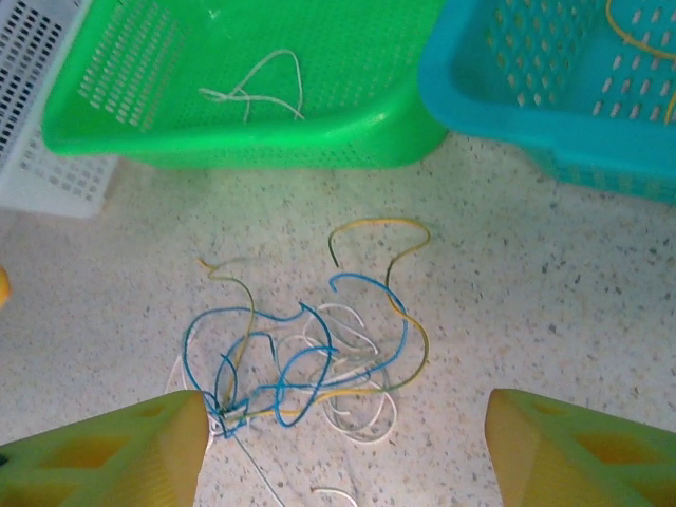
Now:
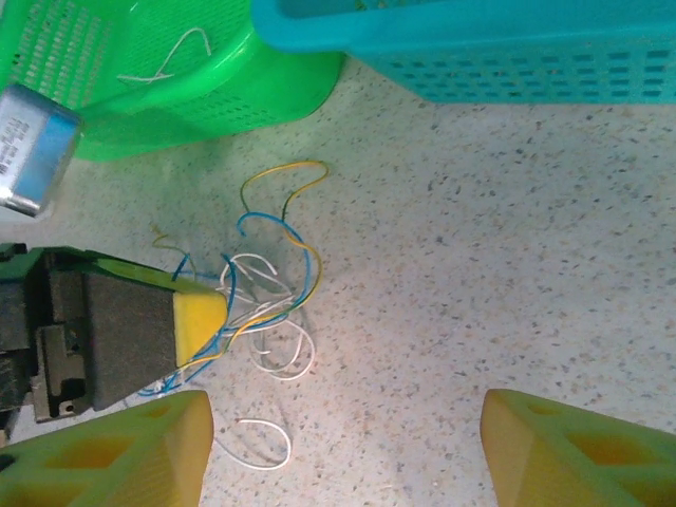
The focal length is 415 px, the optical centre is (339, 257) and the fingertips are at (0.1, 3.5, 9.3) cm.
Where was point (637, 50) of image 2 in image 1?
out of view
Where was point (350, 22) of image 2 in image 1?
[553, 124]
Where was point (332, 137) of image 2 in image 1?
[433, 194]
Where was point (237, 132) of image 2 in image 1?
[323, 168]
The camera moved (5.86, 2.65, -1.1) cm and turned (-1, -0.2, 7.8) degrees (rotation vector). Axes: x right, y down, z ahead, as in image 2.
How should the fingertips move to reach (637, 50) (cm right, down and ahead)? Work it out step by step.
Match in image 1: out of view, so can't triangulate
Depth by eye ≈ 12.7 cm
Right of the camera = (x − centre x) × depth / focal length = (637 − 339) × 12.7 / 415 = 9.1 cm
Down from the camera = (y − centre y) × depth / focal length = (50 − 257) × 12.7 / 415 = -6.3 cm
From the fingertips = (right, down, depth) − fingertips = (9.1, -6.3, 12.7) − (0.1, 3.5, 9.3) = (9.0, -9.8, 3.4) cm
Between the fingers? no
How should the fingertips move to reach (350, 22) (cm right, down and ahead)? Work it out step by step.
Match in image 1: (553, 124)
Lens distortion: small
Without the rotation = (553, 124) rotated by (1, 0.2, -7.8) degrees = (536, 88)
Shift in x = 536 − 350 = 186 px
Pixels from centre = 536 − 339 = 197 px
Depth = (focal length × move right − pixels from centre × move ahead) / shift = (415 × 5.86 − 197 × (-1.1)) / 186 = (2431.9 − (-216.7)) / 186 = 2648.6 / 186 = 14.2 cm
Right of the camera = (x − centre x) × depth / focal length = (350 − 339) × 14.2 / 415 = 0.4 cm
Down from the camera = (y − centre y) × depth / focal length = (22 − 257) × 14.2 / 415 = -8.0 cm
From the fingertips = (right, down, depth) − fingertips = (0.4, -8.0, 14.2) − (0.1, 3.5, 9.3) = (0.3, -11.5, 4.9) cm
Between the fingers? no
